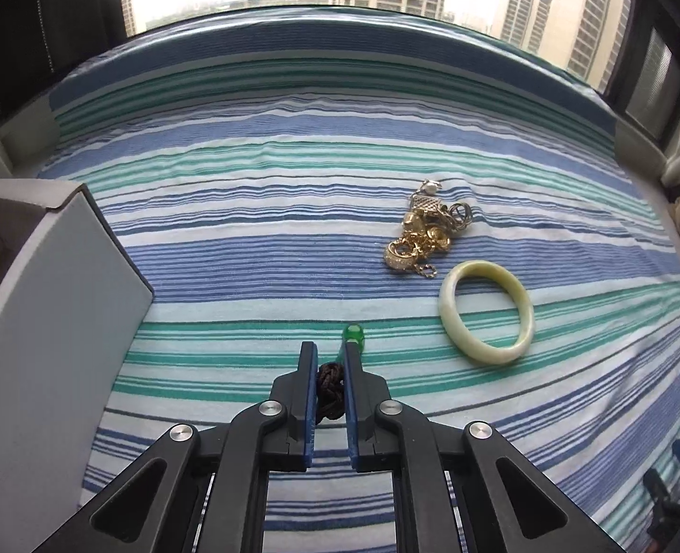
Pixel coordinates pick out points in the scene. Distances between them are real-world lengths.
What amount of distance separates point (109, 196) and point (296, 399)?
0.963 ft

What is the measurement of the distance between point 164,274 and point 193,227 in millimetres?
45

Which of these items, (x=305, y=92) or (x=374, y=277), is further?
(x=305, y=92)

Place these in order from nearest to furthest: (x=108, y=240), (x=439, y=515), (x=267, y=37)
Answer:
(x=439, y=515) → (x=108, y=240) → (x=267, y=37)

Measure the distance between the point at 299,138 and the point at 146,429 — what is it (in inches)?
11.58

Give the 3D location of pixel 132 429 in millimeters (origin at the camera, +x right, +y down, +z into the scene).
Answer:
(-119, 89, 119)

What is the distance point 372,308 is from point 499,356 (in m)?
0.087

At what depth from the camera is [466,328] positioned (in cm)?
16.4

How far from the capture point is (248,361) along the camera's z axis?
6.02 inches

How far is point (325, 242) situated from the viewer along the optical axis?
0.205 meters

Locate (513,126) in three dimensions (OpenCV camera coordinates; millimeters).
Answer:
(303, -256, 388)

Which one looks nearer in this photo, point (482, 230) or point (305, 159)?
point (482, 230)

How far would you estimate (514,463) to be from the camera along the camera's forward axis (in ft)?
0.162

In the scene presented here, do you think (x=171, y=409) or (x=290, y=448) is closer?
(x=290, y=448)

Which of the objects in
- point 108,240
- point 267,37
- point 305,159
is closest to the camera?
point 108,240

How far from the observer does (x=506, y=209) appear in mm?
253

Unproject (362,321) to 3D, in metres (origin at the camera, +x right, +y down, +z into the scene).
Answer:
(0.014, 0.027, 0.174)

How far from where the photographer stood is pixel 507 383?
0.156 meters

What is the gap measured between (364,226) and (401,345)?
0.095 m

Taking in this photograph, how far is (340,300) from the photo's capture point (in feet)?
0.591

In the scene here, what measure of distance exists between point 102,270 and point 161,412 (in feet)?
0.281

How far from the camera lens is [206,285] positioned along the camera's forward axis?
0.584ft

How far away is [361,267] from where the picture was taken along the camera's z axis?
196 millimetres
